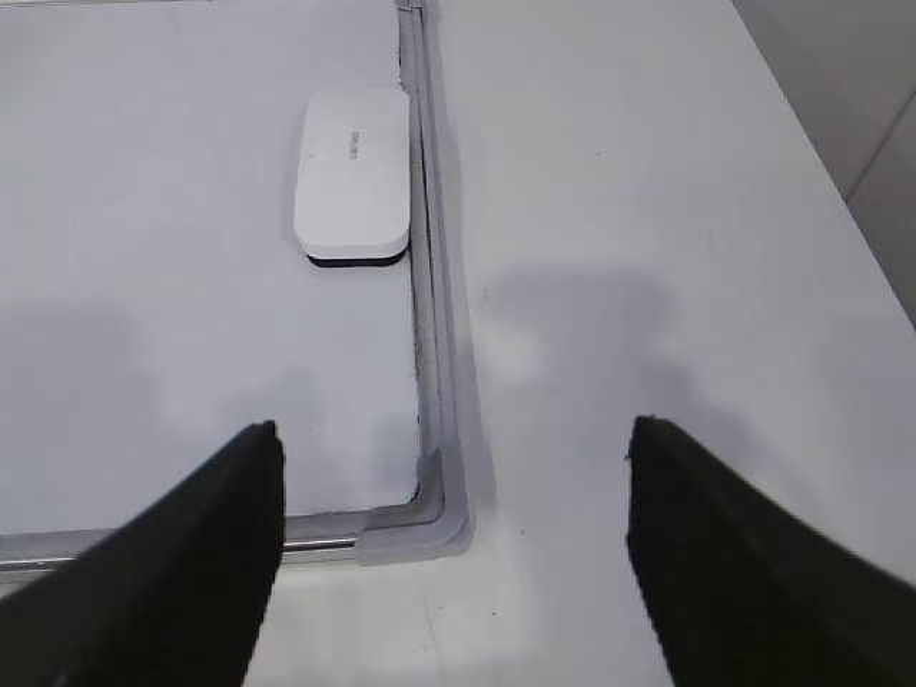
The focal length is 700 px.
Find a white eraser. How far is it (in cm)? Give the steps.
Position in the image: (354, 161)
Opposite edges: (298, 176), (408, 176)
Size in pixels = 408 - 298 = 110 px
Physical size ≈ 6.0 cm
Depth = focal length × physical size / size in pixels = 700 × 6.0 / 110 = 38.2 cm
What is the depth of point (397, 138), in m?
0.406
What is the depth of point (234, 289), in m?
0.376
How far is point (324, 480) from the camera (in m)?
0.311
